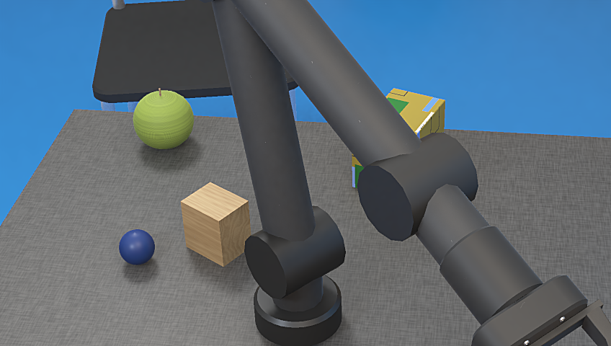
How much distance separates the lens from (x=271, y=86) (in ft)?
3.313

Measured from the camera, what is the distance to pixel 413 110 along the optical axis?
52.88 inches

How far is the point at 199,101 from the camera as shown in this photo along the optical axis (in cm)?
313.7

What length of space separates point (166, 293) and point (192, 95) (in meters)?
1.142

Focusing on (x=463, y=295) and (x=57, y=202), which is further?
(x=57, y=202)

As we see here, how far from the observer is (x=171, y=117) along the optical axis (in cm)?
139.0

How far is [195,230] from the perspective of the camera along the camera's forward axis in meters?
1.236

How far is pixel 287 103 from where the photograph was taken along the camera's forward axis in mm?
1028

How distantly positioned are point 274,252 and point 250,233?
19.4 centimetres

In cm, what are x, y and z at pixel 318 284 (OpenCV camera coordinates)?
(1.3, 11.2, 111.1)

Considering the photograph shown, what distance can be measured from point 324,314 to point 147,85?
50.47 inches

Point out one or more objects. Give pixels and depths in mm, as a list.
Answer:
- ball (137, 246): 1216 mm

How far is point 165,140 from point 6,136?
174.7 cm

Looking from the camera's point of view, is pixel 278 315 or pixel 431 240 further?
pixel 278 315

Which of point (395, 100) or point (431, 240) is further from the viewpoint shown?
point (395, 100)

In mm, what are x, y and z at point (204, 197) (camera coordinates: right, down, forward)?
(-113, 27, 1234)

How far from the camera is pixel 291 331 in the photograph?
1105 mm

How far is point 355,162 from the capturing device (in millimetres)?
1326
